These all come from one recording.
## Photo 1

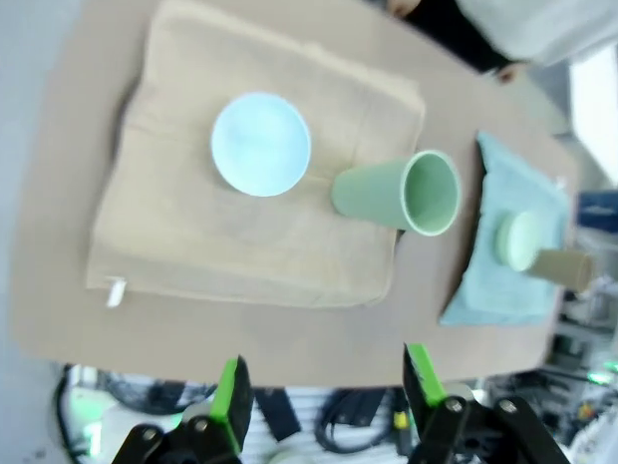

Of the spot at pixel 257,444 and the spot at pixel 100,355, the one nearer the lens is the spot at pixel 100,355.
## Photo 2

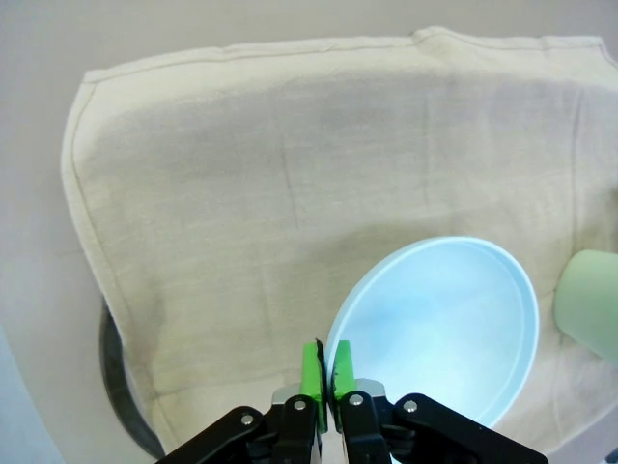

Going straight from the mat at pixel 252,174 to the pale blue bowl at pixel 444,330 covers 12 cm.
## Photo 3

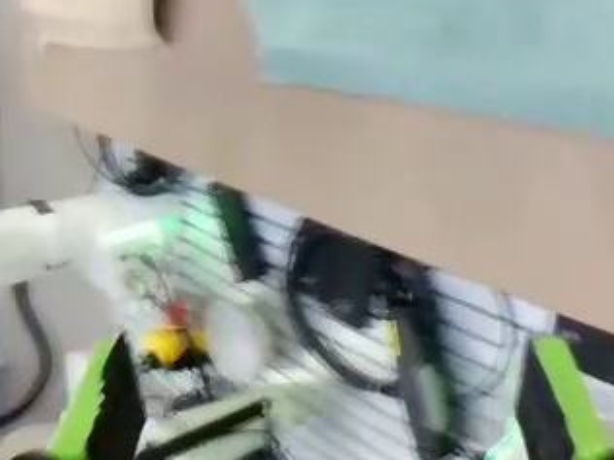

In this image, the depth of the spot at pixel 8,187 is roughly 366 cm.
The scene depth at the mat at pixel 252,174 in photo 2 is 17 cm.
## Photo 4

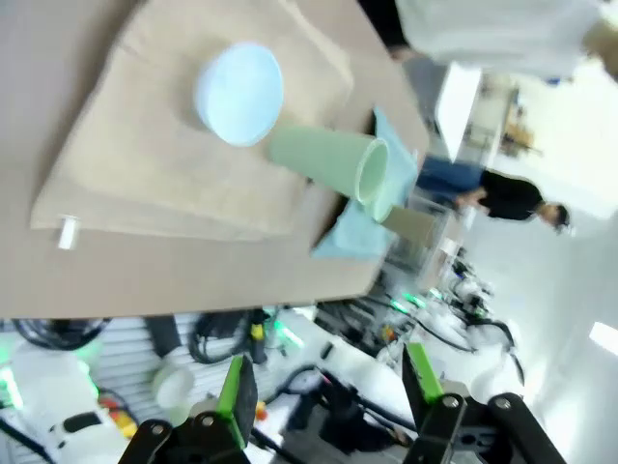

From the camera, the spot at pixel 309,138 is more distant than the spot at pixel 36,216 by 18 cm.
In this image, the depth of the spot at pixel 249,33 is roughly 40 cm.
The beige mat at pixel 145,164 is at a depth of 36 cm.
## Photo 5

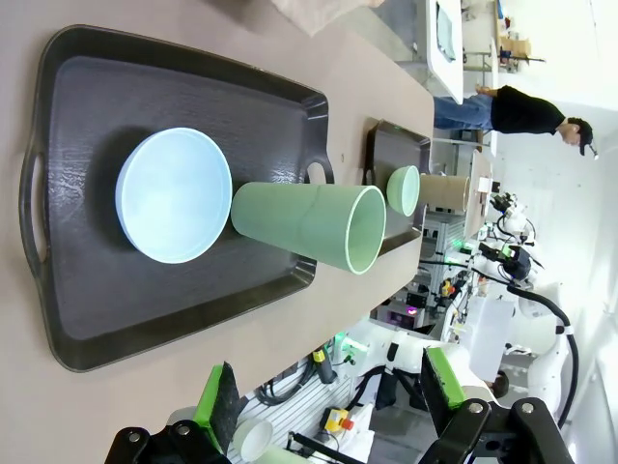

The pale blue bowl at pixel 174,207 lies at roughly 31 cm from the camera.
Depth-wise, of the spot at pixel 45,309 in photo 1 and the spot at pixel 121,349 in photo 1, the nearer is the spot at pixel 45,309 in photo 1.
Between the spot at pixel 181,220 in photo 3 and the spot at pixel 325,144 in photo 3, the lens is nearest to the spot at pixel 325,144 in photo 3.
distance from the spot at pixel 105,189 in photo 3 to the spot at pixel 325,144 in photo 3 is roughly 61 cm
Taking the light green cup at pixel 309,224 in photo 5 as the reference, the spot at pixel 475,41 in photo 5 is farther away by 272 cm.
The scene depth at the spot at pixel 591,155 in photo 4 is 281 cm.
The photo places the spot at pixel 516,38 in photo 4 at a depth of 67 cm.
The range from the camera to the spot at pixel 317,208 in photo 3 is 63 cm.
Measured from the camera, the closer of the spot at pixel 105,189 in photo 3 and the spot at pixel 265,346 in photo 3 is the spot at pixel 265,346 in photo 3.
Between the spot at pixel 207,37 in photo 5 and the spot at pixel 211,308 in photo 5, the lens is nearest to the spot at pixel 207,37 in photo 5.
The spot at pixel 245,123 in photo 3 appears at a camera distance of 68 cm.
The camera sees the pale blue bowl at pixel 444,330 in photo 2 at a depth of 16 cm.
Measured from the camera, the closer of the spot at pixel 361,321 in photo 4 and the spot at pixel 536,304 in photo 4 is the spot at pixel 361,321 in photo 4.
